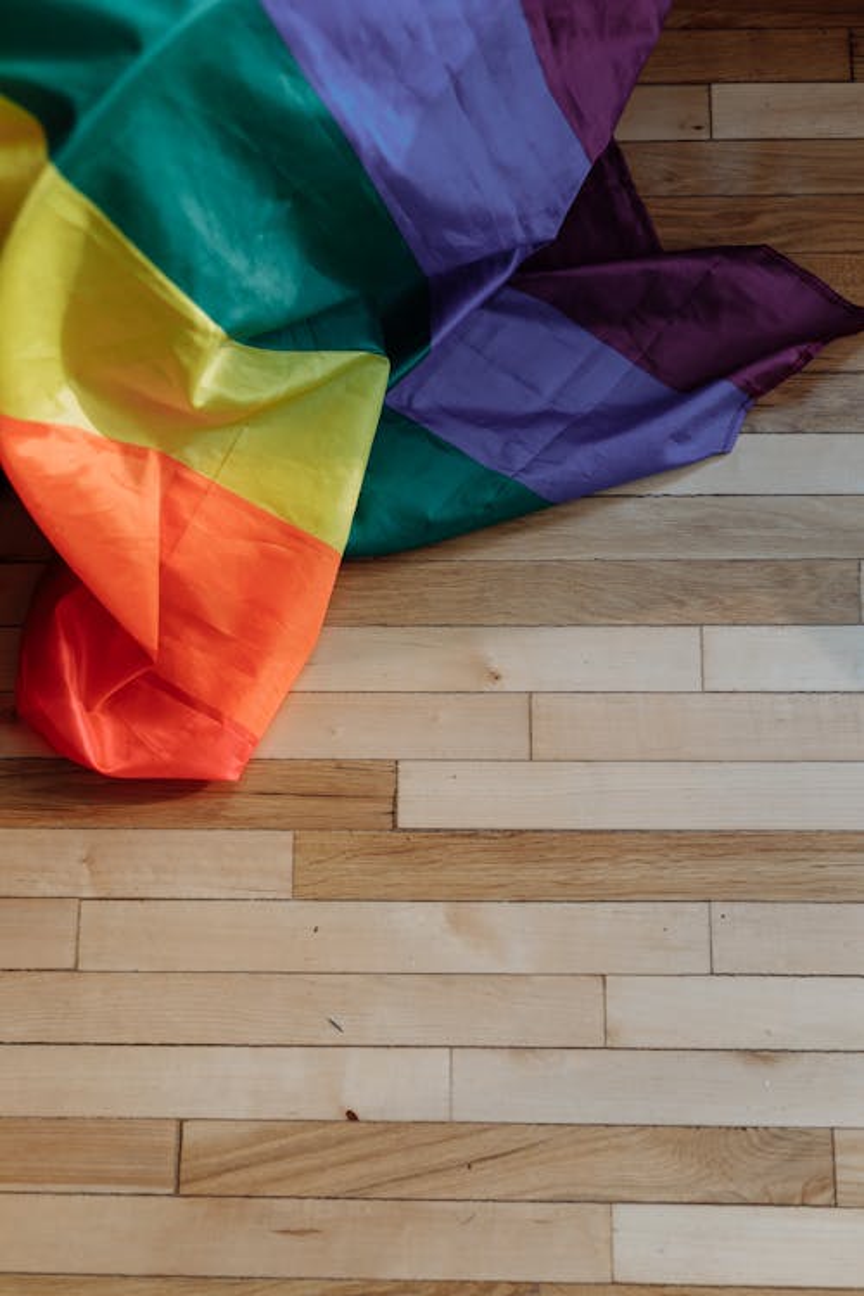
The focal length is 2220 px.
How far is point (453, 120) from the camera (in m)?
1.50
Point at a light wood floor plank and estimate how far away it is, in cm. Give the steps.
Location: (507, 1163)
Edges: (185, 1158), (828, 1168)
Apparent size = √((828 − 185)² + (1168 − 1158)²) = 643 px
Actual size ≈ 46.0 cm
Depth = focal length × actual size ÷ apparent size = 2220 × 46.0 ÷ 643 = 158.8 cm
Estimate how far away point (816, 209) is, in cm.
169.7
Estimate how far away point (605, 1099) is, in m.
1.59
